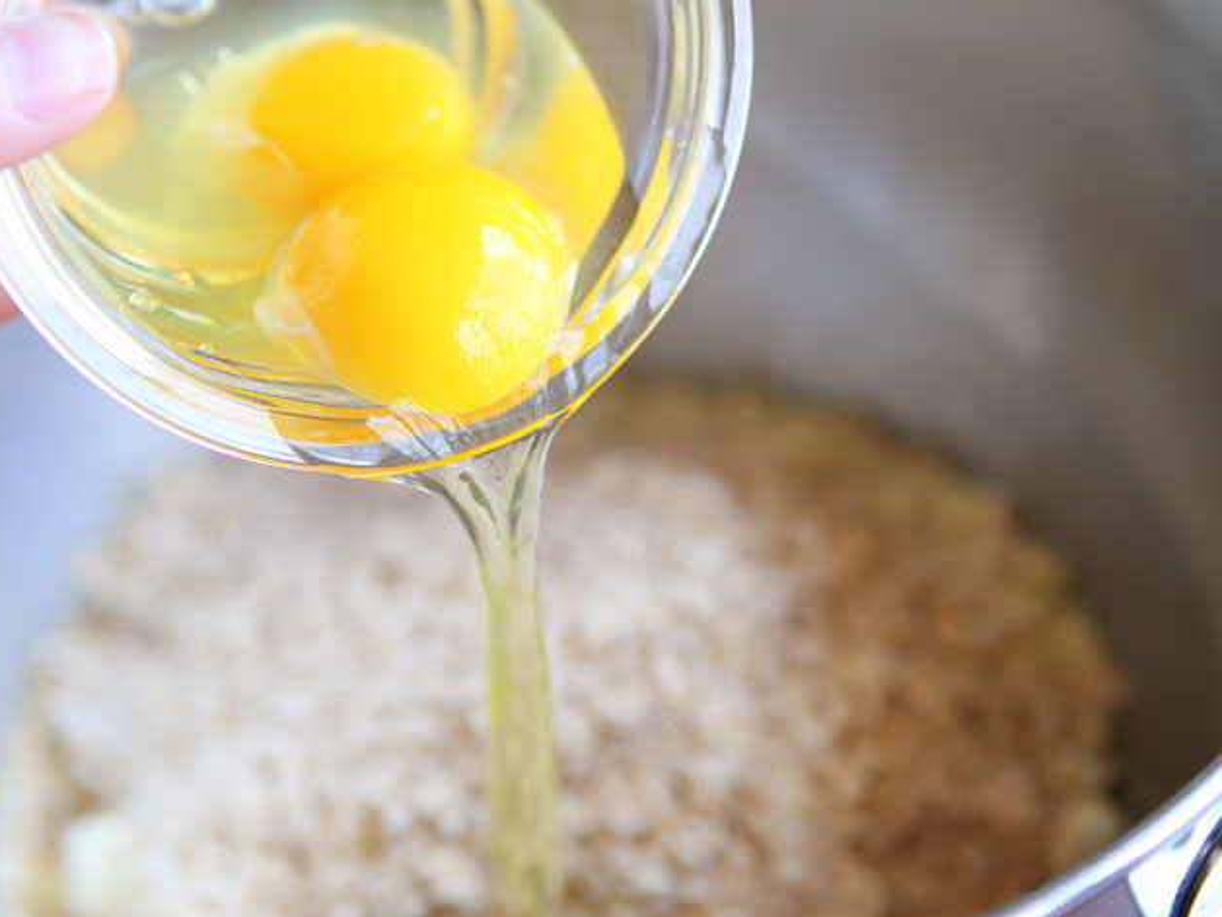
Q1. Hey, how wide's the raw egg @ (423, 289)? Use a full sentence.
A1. The width across the raw egg @ (423, 289) works out to 4.0 cm.

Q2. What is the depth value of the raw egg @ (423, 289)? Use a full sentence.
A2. Relative to the camera, the raw egg @ (423, 289) sits at a depth of 24.8 cm.

